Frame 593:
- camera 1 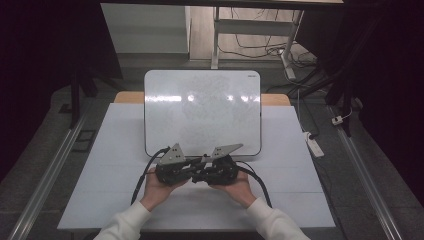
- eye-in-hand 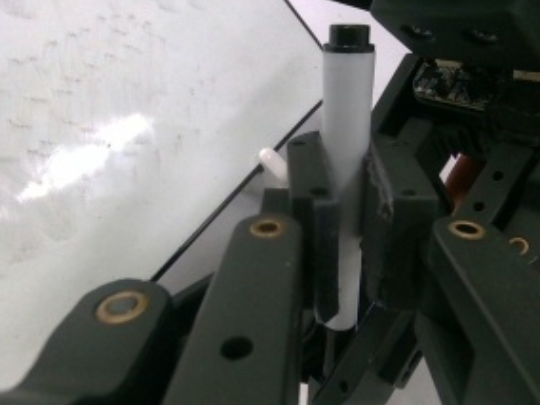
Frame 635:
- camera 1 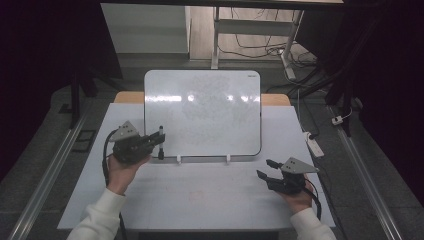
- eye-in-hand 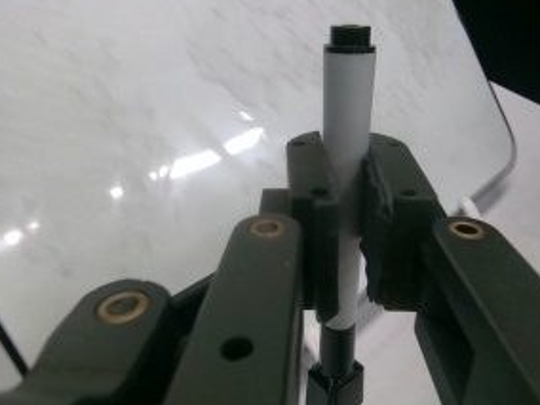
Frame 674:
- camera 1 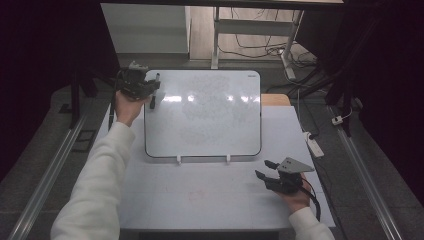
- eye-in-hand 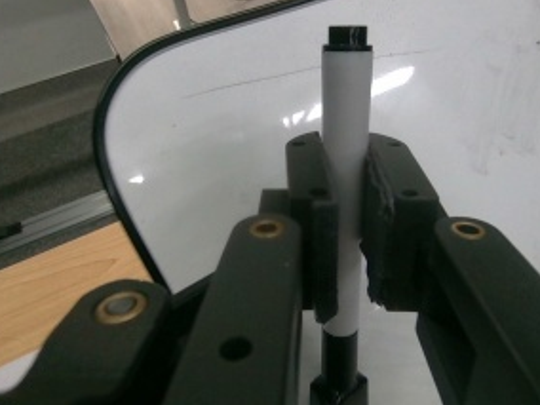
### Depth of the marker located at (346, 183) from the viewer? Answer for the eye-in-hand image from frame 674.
100 mm.

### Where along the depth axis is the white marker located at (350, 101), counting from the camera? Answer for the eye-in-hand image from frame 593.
95 mm.

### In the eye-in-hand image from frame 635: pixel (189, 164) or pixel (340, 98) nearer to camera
Pixel (340, 98).

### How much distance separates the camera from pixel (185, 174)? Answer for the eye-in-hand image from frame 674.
122 mm.

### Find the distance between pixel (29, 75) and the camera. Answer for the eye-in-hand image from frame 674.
1380 mm.

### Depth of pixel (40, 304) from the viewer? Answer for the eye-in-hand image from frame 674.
340 mm.

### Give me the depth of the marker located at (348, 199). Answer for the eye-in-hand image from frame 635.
103 mm.

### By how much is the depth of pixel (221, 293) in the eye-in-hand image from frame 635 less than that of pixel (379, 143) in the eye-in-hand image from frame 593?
36 mm.

